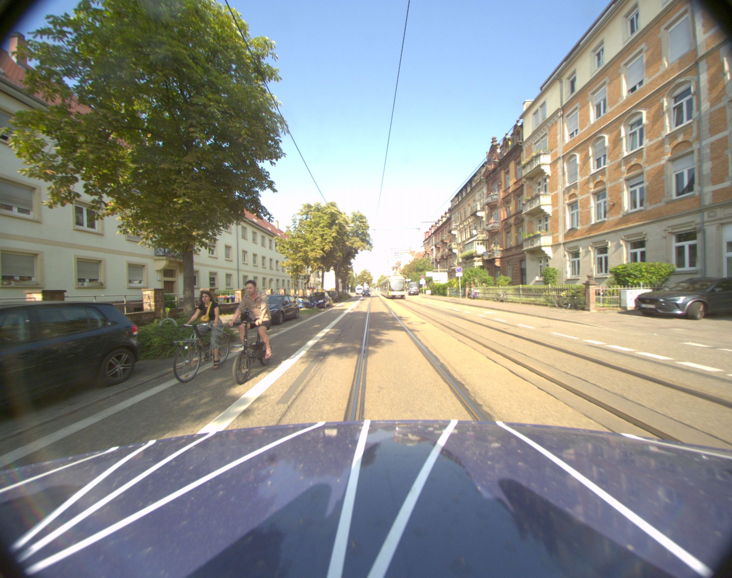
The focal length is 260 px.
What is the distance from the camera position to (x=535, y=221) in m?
26.2

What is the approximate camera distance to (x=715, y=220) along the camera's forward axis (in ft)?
40.8

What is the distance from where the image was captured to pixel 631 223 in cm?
1658

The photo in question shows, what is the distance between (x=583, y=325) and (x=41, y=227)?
78.8 ft

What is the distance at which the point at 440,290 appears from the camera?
1603 inches

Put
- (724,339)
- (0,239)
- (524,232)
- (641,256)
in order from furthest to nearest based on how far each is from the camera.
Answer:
(524,232) → (641,256) → (0,239) → (724,339)

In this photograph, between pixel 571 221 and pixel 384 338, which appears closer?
pixel 384 338

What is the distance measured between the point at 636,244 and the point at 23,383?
27.3 metres

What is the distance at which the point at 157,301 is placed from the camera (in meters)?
11.0

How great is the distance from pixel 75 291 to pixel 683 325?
2657cm

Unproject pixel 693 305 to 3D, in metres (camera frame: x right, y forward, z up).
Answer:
(12.21, 9.62, -0.50)

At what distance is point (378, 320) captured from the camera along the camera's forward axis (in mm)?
13086

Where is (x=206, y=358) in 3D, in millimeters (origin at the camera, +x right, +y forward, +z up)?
(-3236, 5149, -1332)

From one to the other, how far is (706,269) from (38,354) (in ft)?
76.6

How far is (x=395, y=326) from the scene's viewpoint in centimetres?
1075

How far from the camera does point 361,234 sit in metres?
38.1

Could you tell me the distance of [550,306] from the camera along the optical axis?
51.1 ft

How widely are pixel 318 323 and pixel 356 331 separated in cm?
367

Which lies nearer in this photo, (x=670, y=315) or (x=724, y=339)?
(x=724, y=339)

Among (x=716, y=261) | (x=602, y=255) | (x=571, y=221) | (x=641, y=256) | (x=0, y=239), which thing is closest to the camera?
(x=0, y=239)

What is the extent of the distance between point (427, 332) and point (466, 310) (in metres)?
9.37

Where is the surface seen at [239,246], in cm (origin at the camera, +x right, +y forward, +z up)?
(-1472, 2946, 524)

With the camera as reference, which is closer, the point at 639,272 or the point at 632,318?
the point at 632,318
